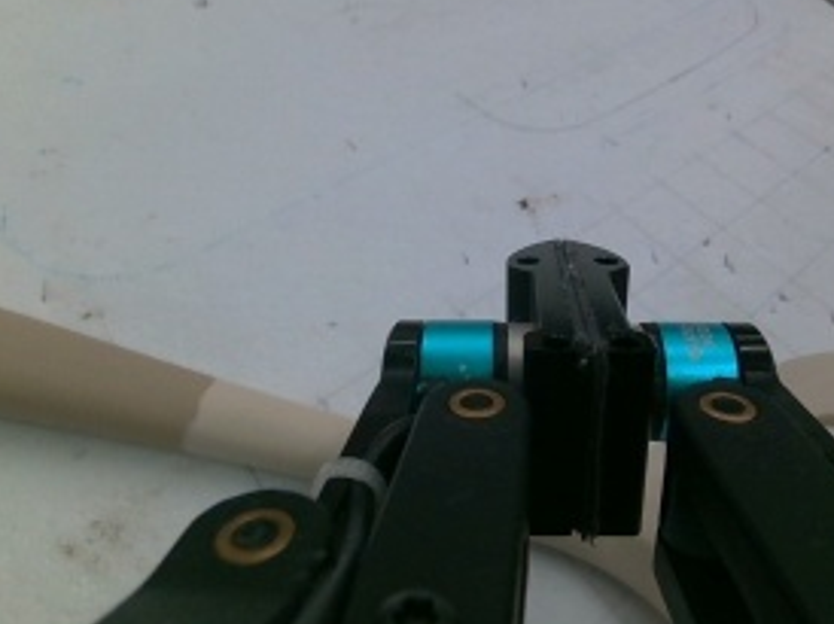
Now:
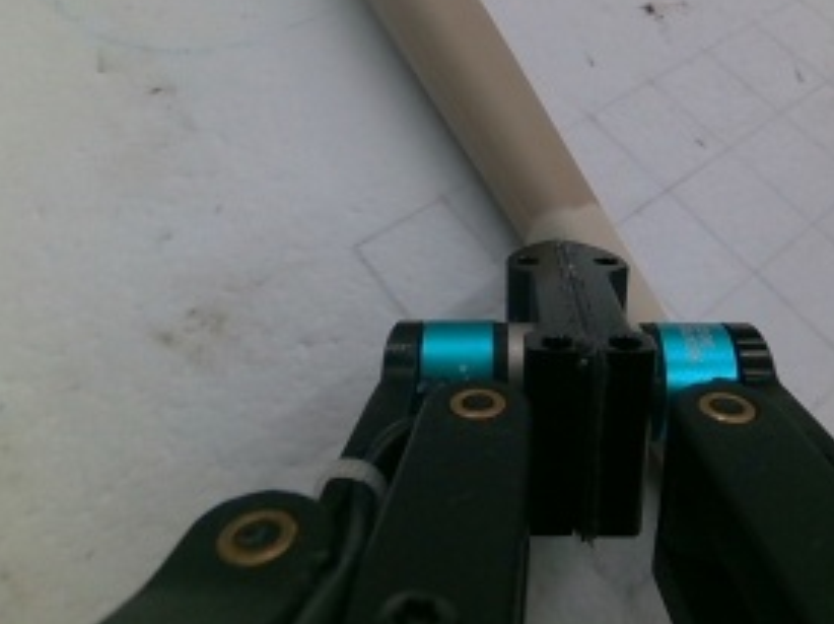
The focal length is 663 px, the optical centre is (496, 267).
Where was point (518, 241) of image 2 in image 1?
hidden
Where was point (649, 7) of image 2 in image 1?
[524, 202]
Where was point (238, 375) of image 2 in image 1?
[128, 581]
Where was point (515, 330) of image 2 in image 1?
on the gripper
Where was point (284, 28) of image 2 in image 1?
[202, 249]
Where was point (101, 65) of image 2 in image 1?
[44, 295]
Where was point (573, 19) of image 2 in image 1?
[455, 220]
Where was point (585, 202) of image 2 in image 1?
hidden
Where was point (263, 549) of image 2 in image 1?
on the gripper
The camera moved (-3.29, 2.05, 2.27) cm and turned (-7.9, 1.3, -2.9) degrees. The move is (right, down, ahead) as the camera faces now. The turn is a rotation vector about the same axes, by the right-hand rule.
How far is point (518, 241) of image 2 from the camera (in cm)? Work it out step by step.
Match in image 1: hidden, so can't triangulate
Depth by eye: about 11.3 cm
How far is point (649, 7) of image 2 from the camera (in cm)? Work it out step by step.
Match in image 1: (524, 202)
Lens distortion: small
Corrected for the turn = (524, 202) rotated by (7.9, -1.3, 2.9) degrees = (515, 109)
Shift in x = 515 - 649 = -134 px
Pixels from centre = 515 - 496 = 19 px
Depth = (focal length * move right - pixels from centre * move ahead) / shift = (663 * (-3.29) - 19 * 2.27) / (-134) = (-2181.27 - 43.13) / (-134) = -2224.4 / (-134) = 16.6 cm
